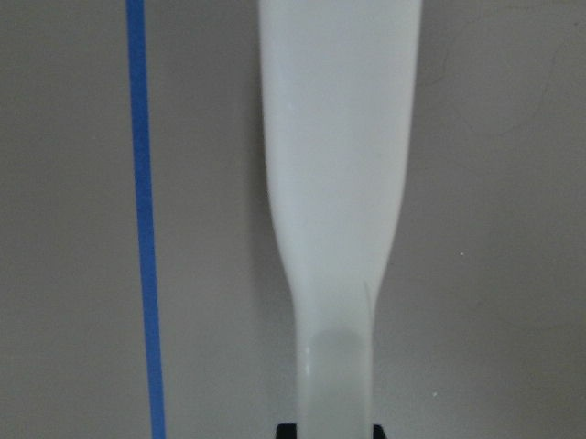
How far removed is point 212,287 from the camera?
27.4cm

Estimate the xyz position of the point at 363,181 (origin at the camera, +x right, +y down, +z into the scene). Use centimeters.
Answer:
(2.2, -1.2, 13.5)

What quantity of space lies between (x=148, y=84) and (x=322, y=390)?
19.4cm

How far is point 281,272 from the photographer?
27.1 cm

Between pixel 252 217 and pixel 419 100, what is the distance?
0.395 feet

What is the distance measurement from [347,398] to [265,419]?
0.638ft

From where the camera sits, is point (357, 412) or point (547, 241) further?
point (547, 241)

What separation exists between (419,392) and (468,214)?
0.129 m

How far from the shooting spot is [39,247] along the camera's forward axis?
267mm

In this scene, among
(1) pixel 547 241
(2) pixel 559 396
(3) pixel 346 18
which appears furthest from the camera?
(2) pixel 559 396

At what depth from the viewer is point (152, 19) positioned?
0.764 feet

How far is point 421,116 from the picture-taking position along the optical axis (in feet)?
0.806

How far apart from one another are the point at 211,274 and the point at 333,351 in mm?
156

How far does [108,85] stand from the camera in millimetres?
242

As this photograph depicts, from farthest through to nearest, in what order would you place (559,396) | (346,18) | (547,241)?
(559,396)
(547,241)
(346,18)

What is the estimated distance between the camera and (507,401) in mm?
293

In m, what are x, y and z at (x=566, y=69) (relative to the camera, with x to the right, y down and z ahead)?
(0.154, -0.085, 0.239)

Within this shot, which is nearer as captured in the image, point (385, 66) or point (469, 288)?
point (385, 66)

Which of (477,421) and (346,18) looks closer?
(346,18)

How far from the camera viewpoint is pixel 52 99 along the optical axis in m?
0.244

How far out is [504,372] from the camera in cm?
28.8

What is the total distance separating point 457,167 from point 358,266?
14.9 centimetres

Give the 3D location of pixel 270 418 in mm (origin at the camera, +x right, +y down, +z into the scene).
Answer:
(-17, 142, 299)
